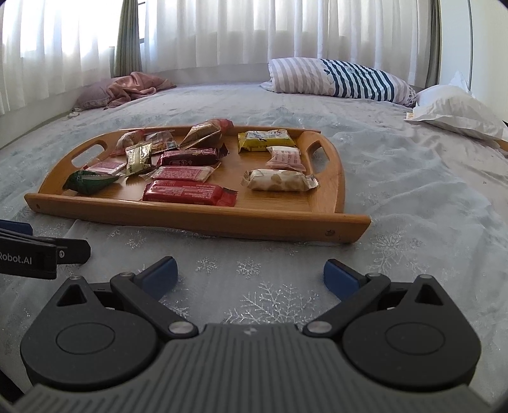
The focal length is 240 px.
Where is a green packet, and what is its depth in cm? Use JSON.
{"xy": [89, 182], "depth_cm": 21.9}
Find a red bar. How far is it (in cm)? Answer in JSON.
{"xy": [187, 193], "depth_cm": 20.0}
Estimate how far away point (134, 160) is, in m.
0.271
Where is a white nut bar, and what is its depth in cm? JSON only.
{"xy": [279, 180], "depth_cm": 22.8}
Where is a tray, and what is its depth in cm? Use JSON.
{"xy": [203, 219], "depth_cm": 17.4}
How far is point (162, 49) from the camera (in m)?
1.431
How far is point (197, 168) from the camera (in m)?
0.262
